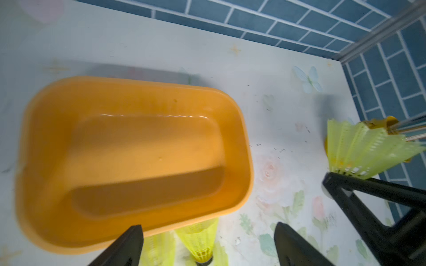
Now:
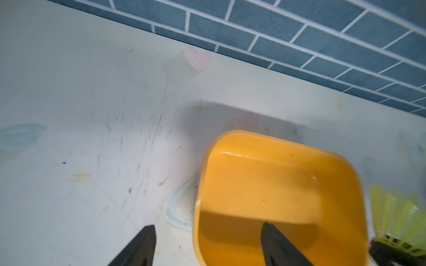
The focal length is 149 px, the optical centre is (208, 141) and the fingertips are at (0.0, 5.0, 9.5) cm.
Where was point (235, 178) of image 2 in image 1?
[120, 141]
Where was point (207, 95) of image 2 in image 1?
[67, 52]
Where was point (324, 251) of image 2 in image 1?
[226, 186]
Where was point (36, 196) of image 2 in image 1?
out of view
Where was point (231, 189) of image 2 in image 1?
[115, 154]
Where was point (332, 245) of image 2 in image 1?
[232, 178]
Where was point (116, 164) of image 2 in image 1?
out of view
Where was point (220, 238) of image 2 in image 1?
[108, 209]
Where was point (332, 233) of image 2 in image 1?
[231, 168]
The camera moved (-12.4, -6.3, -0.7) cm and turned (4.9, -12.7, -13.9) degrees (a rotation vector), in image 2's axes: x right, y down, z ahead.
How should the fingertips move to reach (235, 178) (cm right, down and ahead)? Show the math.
Match in image 1: (120, 141)
Lens distortion: small
Corrected for the turn = (120, 141) rotated by (-4.9, 12.7, 13.9) degrees = (161, 138)
Parallax in x = 161 - 235 = -74 px
Pixels from centre = 161 - 208 = -47 px
Depth = (focal length · move right - pixels from centre · move ahead) / parallax = (149 · (-12.4) - (-47) · (-0.7)) / (-74) = (-1847.6 - 32.9) / (-74) = -1880.5 / (-74) = 25.4 cm
Right of the camera ≈ 4.7 cm
Down from the camera ≈ 5.8 cm
Offset = (right, down, depth) - fingertips = (4.7, 5.8, 25.4) - (0.0, 5.0, 9.5) = (4.7, 0.8, 15.9) cm
Would the fingertips close on that exact spot? no
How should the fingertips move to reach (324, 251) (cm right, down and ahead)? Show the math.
Match in image 1: (226, 186)
Lens distortion: small
Corrected for the turn = (226, 186) rotated by (-4.9, 12.7, 13.9) degrees = (248, 210)
Parallax in x = 248 - 324 = -76 px
Pixels from centre = 248 - 208 = 40 px
Depth = (focal length · move right - pixels from centre · move ahead) / parallax = (149 · (-12.4) - 40 · (-0.7)) / (-76) = (-1847.6 - (-28)) / (-76) = -1819.6 / (-76) = 23.9 cm
Right of the camera ≈ 18.8 cm
Down from the camera ≈ 16.4 cm
Offset = (right, down, depth) - fingertips = (18.8, 16.4, 23.9) - (0.0, 5.0, 9.5) = (18.8, 11.4, 14.4) cm
Would the fingertips close on that exact spot? no
